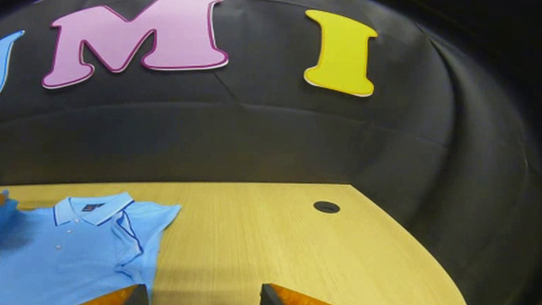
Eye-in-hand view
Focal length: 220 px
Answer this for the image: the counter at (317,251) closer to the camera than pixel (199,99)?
Yes

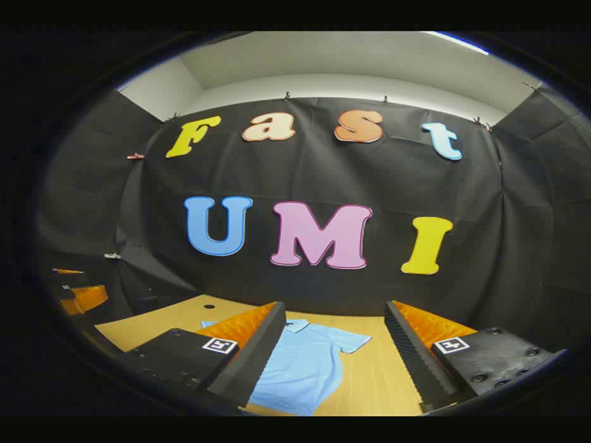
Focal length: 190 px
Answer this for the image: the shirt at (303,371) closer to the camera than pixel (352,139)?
Yes

